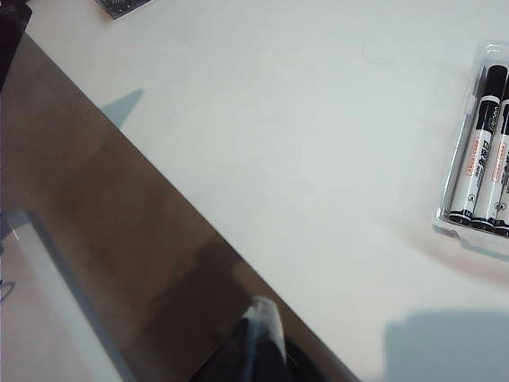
### please estimate depth for the marker at (473, 164)
Tell me briefly.
31.9 centimetres.

### Check whether the width of the marker at (473, 164) is under 3.3 centimetres. Write 1 for yes and 0 for no.
1

